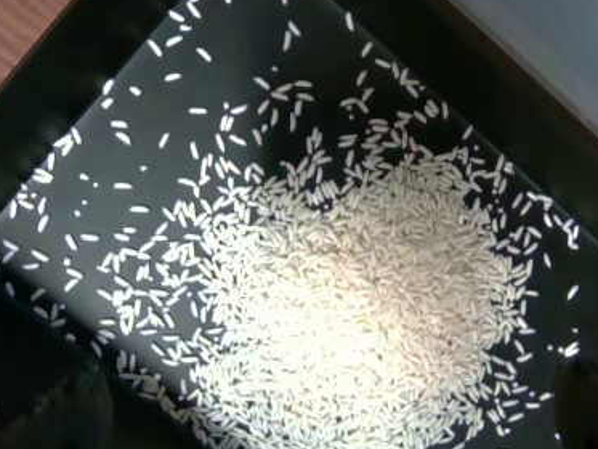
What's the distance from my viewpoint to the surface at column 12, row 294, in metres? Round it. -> I'd say 0.21 metres.
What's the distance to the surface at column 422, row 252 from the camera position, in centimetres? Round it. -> The surface at column 422, row 252 sits about 21 centimetres away.
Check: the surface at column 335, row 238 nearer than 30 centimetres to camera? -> yes
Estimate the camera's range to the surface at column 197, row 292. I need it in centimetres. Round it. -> I'd say 21 centimetres.
